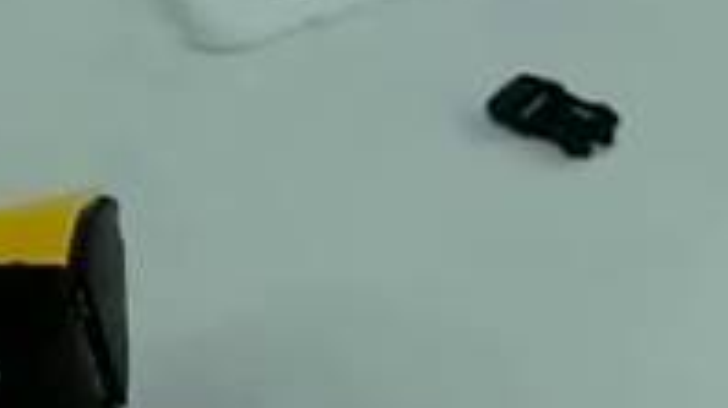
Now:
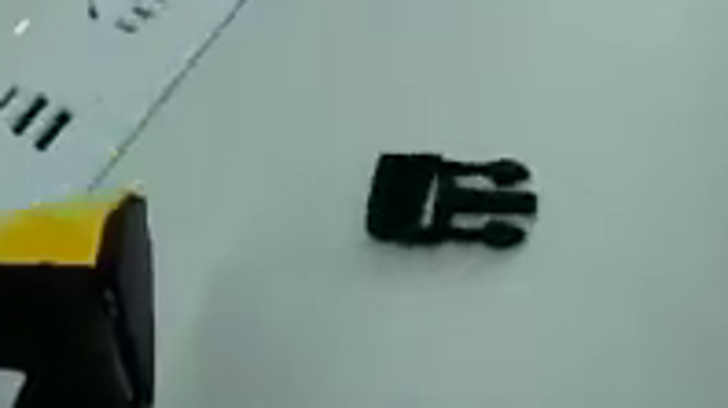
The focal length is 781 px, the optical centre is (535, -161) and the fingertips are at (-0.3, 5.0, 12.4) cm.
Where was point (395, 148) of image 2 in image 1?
[533, 73]
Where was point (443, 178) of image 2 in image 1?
[553, 98]
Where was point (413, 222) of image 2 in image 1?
[518, 114]
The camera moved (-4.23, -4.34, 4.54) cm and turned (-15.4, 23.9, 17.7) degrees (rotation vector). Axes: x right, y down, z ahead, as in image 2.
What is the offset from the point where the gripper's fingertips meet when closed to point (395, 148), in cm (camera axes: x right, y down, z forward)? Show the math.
In image 1: (533, 73)
Lens distortion: significant, but it mostly cancels in the depth
Corrected for the turn = (533, 73) rotated by (15.4, -23.9, -17.7) degrees = (242, -93)
Disparity in y = -93 - 148 = -241 px
Pixels from centre = -93 - (-161) = 68 px
Depth = (focal length × move down - pixels from centre × move ahead) / disparity = (781 × (-4.34) - 68 × 4.54) / (-241) = (-3389.54 - 308.72) / (-241) = -3698.26 / (-241) = 15.3 cm
Right of the camera ≈ -3.0 cm
Down from the camera ≈ 6.5 cm
From the fingertips = (right, down, depth) - fingertips = (-3.0, 6.5, 15.3) - (-0.3, 5.0, 12.4) = (-2.7, 1.5, 2.9) cm
Is that point where the fingertips would close? no
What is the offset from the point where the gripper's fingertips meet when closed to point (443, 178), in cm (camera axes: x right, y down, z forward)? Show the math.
In image 1: (553, 98)
Lens distortion: significant, but it mostly cancels in the depth
Corrected for the turn = (553, 98) rotated by (15.4, -23.9, -17.7) degrees = (271, -78)
Disparity in y = -78 - 178 = -256 px
Pixels from centre = -78 - (-161) = 83 px
Depth = (focal length × move down - pixels from centre × move ahead) / disparity = (781 × (-4.34) - 83 × 4.54) / (-256) = (-3389.54 - 376.82) / (-256) = -3766.36 / (-256) = 14.7 cm
Right of the camera ≈ -1.9 cm
Down from the camera ≈ 6.9 cm
From the fingertips = (right, down, depth) - fingertips = (-1.9, 6.9, 14.7) - (-0.3, 5.0, 12.4) = (-1.6, 1.9, 2.3) cm
Is that point where the fingertips would close? no
